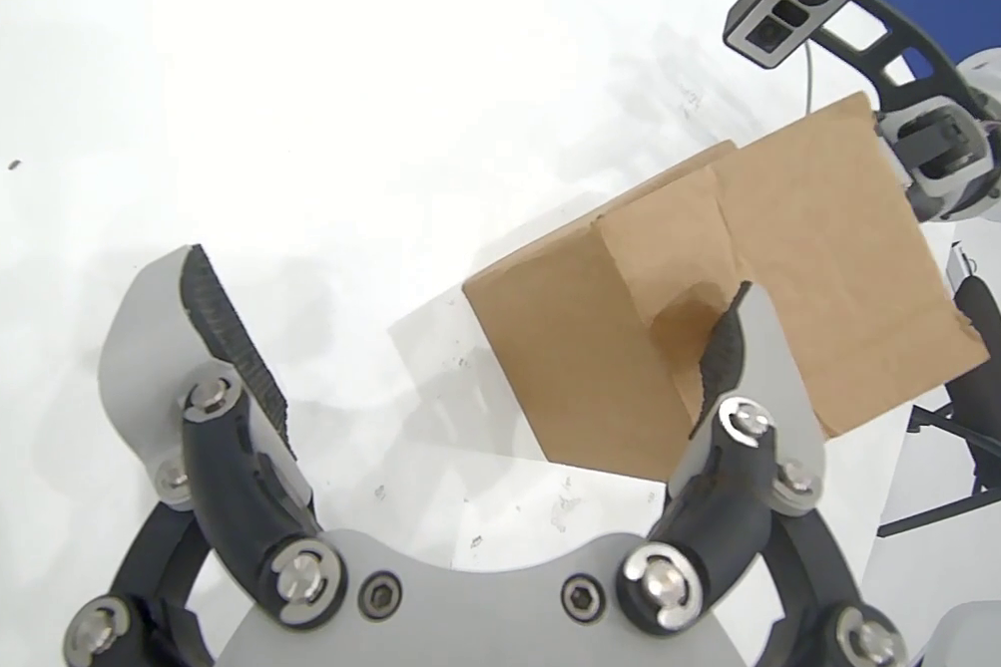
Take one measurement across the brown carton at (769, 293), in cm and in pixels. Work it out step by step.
True size ≈ 13.6 cm
Opposite edges: (526, 413), (915, 222)
Apparent size = √((915 - 526)² + (413 - 222)²) = 433 px
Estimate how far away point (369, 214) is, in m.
0.181
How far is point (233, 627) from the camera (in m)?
0.129
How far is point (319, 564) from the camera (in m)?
0.060
